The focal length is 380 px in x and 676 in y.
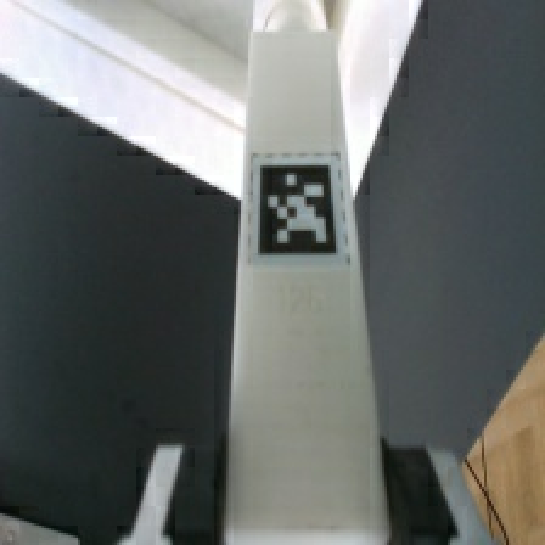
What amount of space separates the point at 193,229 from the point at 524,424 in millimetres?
1594

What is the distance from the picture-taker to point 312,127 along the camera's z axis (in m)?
0.10

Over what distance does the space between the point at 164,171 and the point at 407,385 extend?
18.9cm

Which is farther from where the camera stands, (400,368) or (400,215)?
(400,368)

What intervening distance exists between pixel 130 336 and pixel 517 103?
9.70 inches

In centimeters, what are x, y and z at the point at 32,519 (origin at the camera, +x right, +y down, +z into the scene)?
(-22.3, 12.9, 35.1)

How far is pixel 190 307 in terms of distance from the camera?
0.835 ft

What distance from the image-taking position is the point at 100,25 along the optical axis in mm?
160

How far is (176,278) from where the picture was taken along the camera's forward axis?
0.24 m

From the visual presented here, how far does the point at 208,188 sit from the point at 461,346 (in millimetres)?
182

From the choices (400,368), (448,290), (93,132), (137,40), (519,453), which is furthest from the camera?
(519,453)

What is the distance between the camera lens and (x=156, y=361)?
0.898 feet

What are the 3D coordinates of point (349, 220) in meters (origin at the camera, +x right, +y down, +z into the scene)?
(0.017, -0.006, 0.089)

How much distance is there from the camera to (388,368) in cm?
27.5

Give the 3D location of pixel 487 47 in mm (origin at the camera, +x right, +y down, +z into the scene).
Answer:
(104, -61, 190)

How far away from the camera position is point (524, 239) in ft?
0.76

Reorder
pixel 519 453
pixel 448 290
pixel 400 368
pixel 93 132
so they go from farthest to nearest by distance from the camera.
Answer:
pixel 519 453, pixel 400 368, pixel 448 290, pixel 93 132

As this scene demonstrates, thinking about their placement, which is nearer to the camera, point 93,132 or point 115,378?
point 93,132

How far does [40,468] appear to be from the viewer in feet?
1.06

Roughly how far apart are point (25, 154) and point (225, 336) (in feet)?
0.43

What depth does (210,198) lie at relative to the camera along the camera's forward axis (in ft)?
0.73

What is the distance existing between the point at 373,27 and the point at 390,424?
192mm

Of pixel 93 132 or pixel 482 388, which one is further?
pixel 482 388
